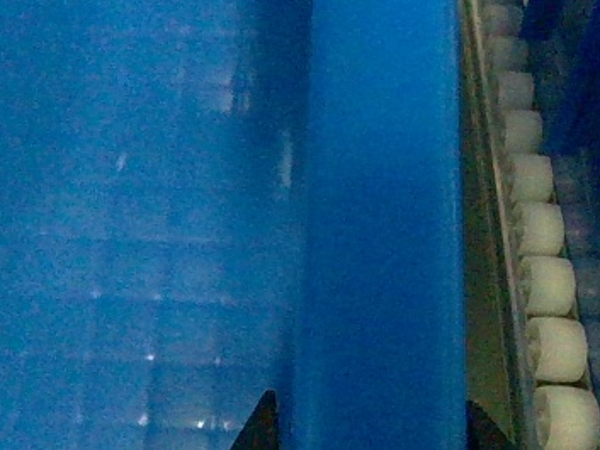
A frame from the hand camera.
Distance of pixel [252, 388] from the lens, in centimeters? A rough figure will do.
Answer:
22 cm
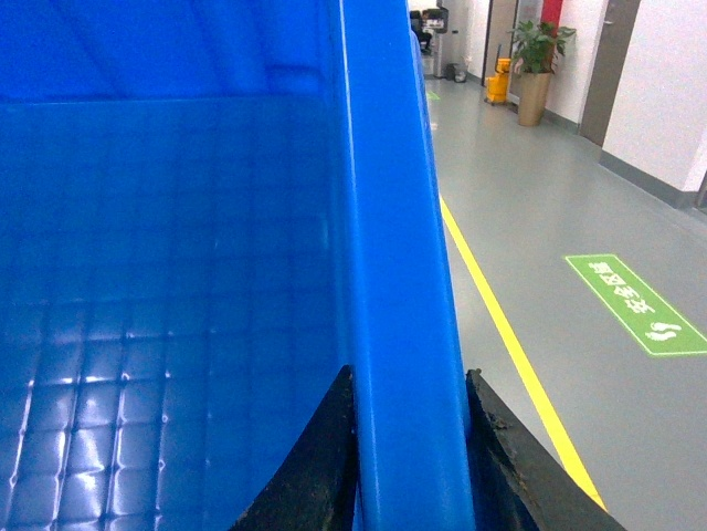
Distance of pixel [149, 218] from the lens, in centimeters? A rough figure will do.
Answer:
24 cm
